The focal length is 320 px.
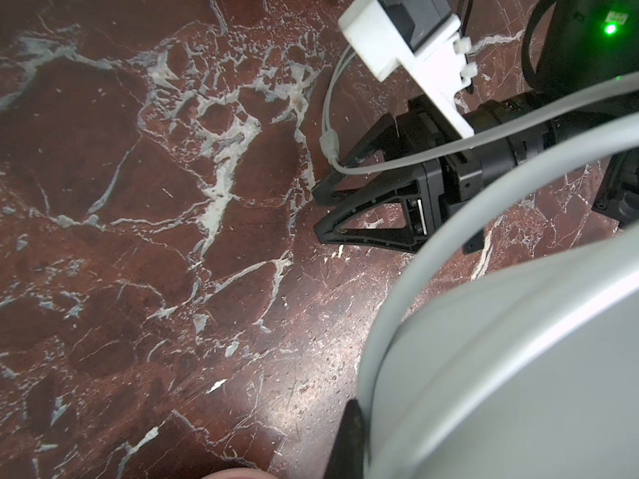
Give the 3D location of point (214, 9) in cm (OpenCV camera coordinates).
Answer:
(-8.0, -16.9, 26.2)

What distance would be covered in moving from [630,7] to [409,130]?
0.115m

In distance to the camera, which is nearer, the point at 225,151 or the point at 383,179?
the point at 383,179

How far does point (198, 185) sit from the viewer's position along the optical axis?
0.857 feet

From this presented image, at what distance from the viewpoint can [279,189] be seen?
11.03 inches

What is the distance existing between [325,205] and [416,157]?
9.3 cm

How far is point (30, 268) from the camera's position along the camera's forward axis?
0.766ft

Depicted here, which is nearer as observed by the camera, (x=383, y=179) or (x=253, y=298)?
(x=383, y=179)

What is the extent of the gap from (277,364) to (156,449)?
97 millimetres

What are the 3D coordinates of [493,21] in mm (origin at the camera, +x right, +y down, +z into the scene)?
(215, -252, 356)

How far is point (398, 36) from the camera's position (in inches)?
5.67

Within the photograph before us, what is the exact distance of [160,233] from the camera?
0.254m

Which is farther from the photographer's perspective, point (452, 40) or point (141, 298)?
point (141, 298)

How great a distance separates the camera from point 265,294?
27.8 centimetres

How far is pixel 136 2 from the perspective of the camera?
24.7 centimetres

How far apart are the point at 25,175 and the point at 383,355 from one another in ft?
0.848

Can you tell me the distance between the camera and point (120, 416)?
0.250 m

